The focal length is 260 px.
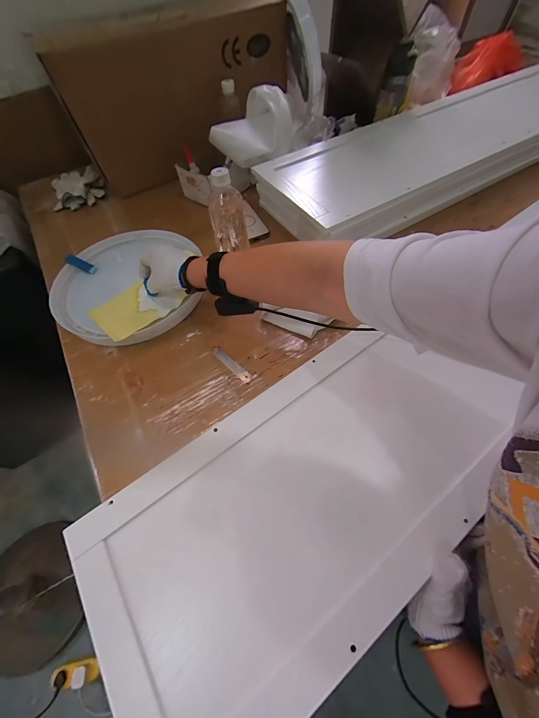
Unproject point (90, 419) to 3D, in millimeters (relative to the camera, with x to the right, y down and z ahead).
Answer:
(-290, 97, 424)

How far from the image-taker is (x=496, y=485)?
0.25 m

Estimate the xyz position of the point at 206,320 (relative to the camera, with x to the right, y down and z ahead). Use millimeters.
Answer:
(-125, -76, 516)

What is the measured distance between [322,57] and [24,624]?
2.00 m

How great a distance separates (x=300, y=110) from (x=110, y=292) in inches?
33.65

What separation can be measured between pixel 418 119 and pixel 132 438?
43.83 inches

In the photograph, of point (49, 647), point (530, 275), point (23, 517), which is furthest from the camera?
point (23, 517)

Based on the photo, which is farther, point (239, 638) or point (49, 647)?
point (49, 647)

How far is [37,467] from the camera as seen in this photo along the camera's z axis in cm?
128.7

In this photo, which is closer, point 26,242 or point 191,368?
point 191,368

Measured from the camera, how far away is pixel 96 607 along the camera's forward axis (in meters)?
0.29

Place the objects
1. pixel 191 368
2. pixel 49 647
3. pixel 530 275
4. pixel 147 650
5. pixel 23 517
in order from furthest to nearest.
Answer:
pixel 23 517, pixel 49 647, pixel 191 368, pixel 147 650, pixel 530 275

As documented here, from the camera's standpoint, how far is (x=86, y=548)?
0.32 metres

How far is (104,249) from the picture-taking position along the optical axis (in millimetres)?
602

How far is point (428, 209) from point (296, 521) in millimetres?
714

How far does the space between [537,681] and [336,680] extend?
16.7cm

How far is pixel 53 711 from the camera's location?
3.044ft

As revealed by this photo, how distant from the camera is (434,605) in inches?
11.91

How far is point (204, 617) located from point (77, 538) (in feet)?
0.60

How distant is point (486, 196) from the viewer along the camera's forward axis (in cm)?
67.8

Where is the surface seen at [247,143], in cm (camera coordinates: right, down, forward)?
(-5.5, -54.8, 66.4)

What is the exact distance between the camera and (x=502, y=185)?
707 millimetres

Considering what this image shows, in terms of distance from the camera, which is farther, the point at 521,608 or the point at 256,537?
the point at 256,537
